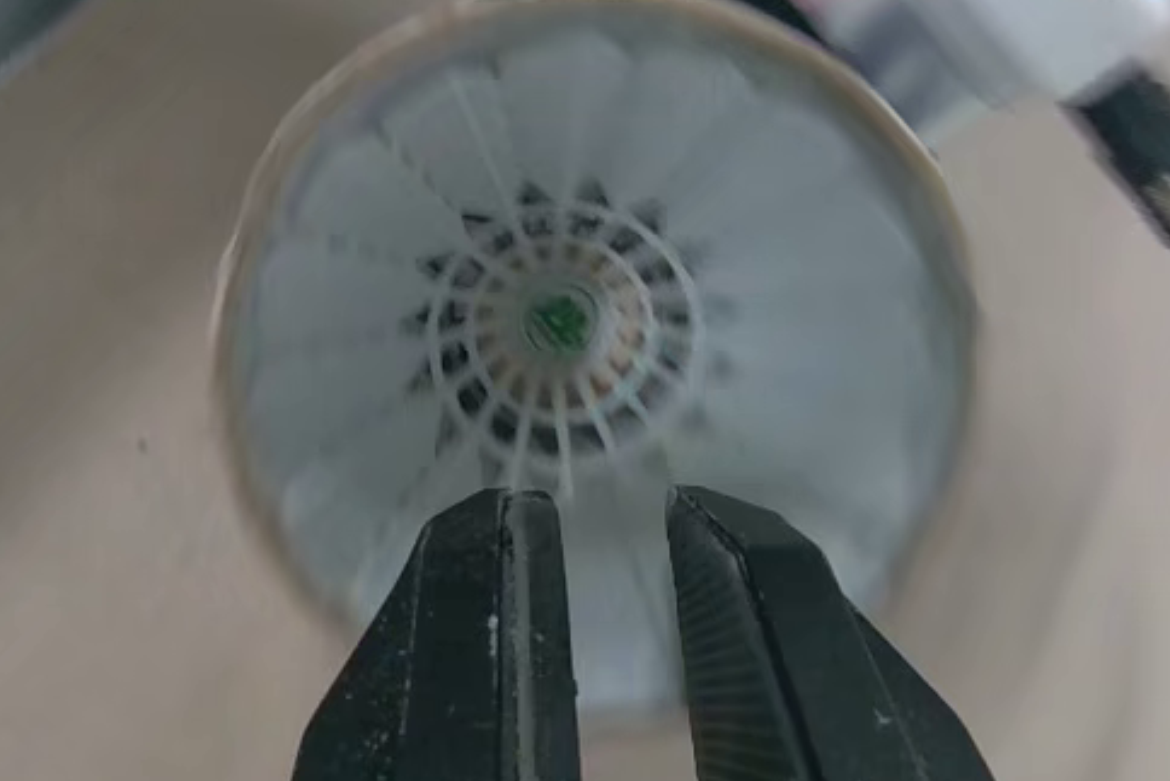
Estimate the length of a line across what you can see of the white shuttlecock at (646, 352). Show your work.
True span ≈ 8.2 cm
Endpoints: (248, 199), (949, 469)
Span in the image = √((949 − 248)² + (469 − 199)²) = 751 px
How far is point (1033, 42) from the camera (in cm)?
10.3
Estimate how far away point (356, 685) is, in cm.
6.5
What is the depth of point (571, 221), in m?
0.123
